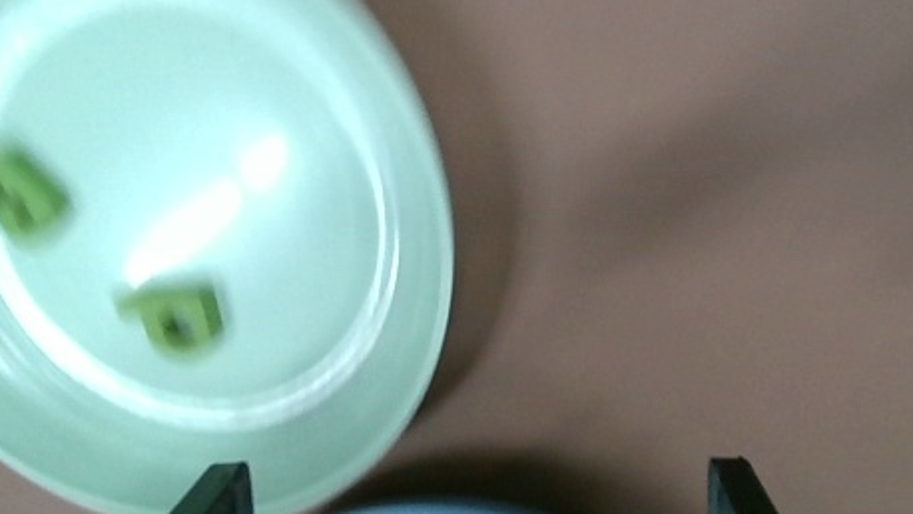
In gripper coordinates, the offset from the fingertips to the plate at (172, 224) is 9.5 cm left, 4.2 cm up and 6.9 cm forward.
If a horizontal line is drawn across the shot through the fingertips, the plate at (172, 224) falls above it.
